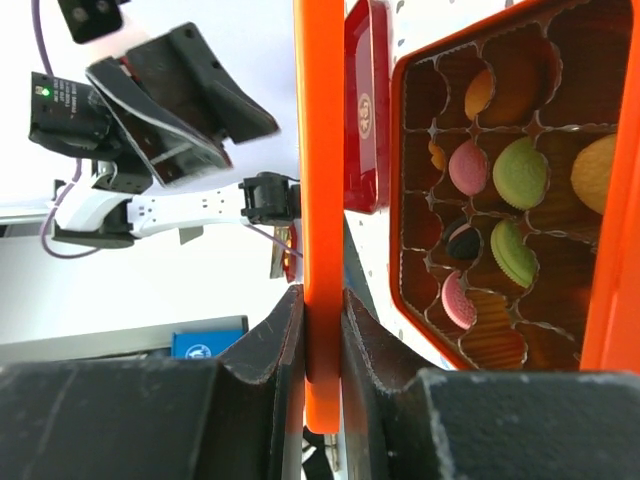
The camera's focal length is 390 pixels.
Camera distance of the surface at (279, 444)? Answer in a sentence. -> The surface at (279, 444) sits about 6.1 cm away.
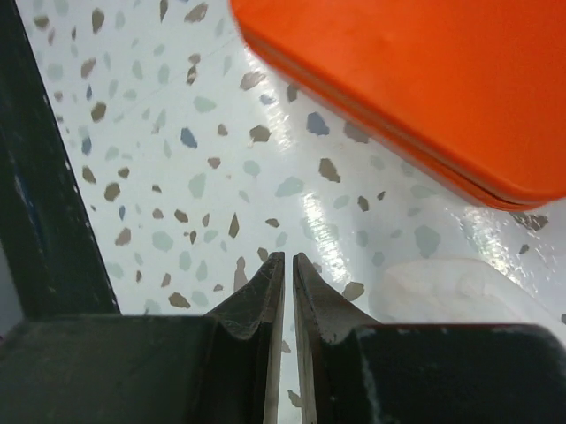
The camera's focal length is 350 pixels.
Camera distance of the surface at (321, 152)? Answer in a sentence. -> The surface at (321, 152) sits about 23.4 cm away.
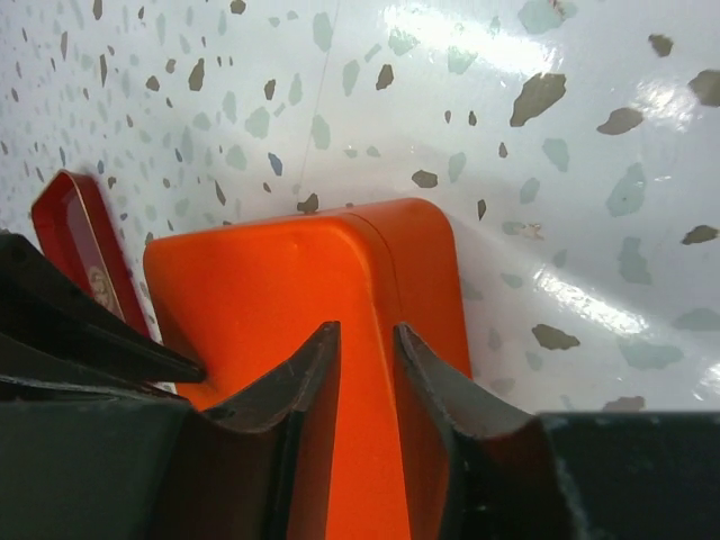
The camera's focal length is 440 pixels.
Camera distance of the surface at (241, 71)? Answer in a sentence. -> The surface at (241, 71) sits about 26.9 cm away.
